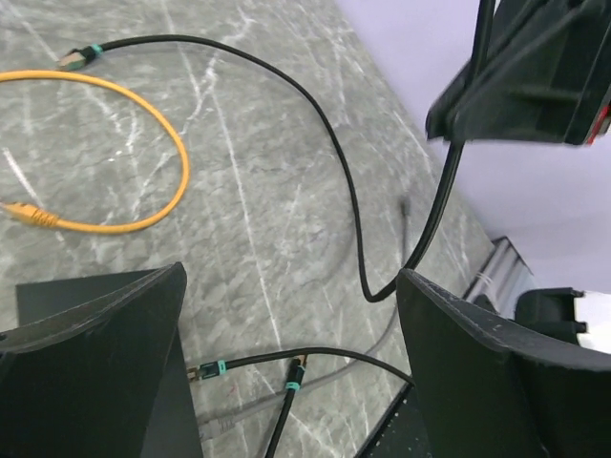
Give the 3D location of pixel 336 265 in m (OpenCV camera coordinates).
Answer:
(0.038, 0.041, 0.443)

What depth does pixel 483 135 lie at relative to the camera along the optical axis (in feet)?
0.586

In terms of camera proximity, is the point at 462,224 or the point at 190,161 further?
the point at 462,224

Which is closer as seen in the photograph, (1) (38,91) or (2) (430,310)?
(2) (430,310)

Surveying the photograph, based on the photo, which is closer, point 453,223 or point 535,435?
point 535,435

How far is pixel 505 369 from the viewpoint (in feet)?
0.222

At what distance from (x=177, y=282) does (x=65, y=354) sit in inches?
2.63

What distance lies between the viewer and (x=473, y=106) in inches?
6.52

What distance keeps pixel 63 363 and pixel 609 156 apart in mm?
729

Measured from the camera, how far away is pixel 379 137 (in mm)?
600

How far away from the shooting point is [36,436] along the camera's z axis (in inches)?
2.81

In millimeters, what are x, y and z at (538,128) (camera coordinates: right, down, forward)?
(124, -55, 196)

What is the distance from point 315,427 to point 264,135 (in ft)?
1.068

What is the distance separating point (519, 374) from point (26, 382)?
8.7cm

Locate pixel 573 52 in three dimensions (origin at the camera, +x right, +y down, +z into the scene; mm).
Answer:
(131, -87, 180)

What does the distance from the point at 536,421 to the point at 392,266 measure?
1.466 ft

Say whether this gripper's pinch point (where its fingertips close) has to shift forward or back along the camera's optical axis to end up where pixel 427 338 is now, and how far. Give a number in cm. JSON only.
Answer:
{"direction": "back", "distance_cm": 3.9}

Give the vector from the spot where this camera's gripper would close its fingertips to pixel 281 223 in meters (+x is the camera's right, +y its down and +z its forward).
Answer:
(-0.020, -0.026, 0.270)

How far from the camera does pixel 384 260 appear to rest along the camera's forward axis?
0.495 m

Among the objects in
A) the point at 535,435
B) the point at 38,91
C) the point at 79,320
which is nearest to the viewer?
the point at 535,435

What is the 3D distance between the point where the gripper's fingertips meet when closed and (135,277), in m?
0.185

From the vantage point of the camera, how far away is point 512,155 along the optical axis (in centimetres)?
65.2

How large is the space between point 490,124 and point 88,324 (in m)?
0.182

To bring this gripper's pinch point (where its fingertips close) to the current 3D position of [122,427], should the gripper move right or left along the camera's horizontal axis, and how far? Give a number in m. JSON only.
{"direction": "left", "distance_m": 0.044}

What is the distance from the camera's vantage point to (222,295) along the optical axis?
0.348 metres

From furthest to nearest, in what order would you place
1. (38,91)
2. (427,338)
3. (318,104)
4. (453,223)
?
(453,223) → (318,104) → (38,91) → (427,338)

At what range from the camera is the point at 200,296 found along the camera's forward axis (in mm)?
335
